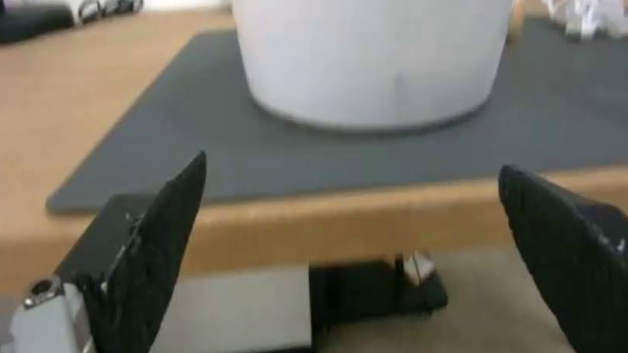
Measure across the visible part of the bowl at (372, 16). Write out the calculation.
Physical size ≈ 18.2 cm
Endpoints: (234, 19), (512, 14)
Size in the image = sqrt((512 - 234)^2 + (19 - 14)^2) = 278 px
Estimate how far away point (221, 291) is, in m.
1.010
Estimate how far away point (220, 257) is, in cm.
19.1
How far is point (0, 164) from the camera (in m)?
0.235
